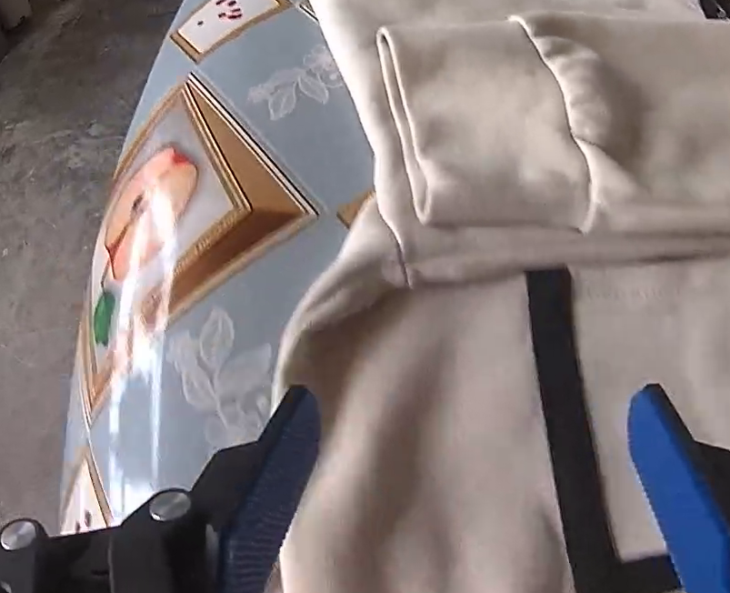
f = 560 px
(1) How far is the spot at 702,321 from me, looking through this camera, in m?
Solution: I'd say 0.188 meters.
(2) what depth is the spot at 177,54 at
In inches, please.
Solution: Roughly 12.1 inches from the viewpoint.
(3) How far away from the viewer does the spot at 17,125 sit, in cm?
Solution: 93.7 centimeters.
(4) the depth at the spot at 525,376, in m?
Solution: The camera is 0.185 meters from the spot at 525,376.
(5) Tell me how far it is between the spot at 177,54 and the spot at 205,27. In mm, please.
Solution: That's roughly 23 millimeters.
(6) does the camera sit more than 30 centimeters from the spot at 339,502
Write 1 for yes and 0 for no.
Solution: 0
